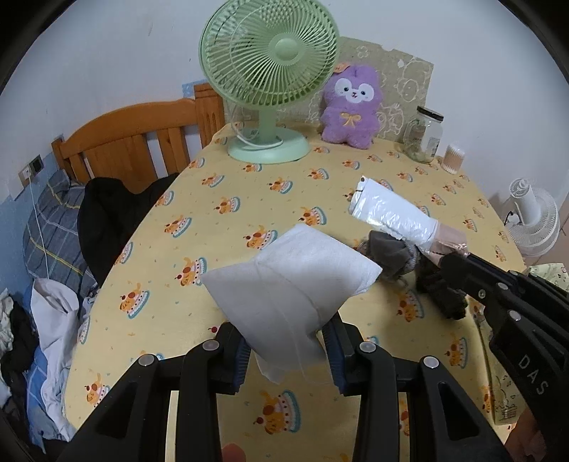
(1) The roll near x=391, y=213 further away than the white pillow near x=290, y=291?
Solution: Yes.
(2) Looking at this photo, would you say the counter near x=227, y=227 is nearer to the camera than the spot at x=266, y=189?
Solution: Yes.
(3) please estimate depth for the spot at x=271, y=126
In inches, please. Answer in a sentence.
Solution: The distance between the lens and the spot at x=271, y=126 is 15.1 inches.
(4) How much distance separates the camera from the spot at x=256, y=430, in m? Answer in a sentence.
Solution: In camera coordinates, the spot at x=256, y=430 has a depth of 0.123 meters.
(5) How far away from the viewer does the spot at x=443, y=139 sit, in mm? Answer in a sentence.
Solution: The spot at x=443, y=139 is at a depth of 471 millimeters.
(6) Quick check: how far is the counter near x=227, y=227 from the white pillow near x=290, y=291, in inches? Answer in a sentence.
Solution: A straight line from the counter near x=227, y=227 to the white pillow near x=290, y=291 would be 7.4 inches long.
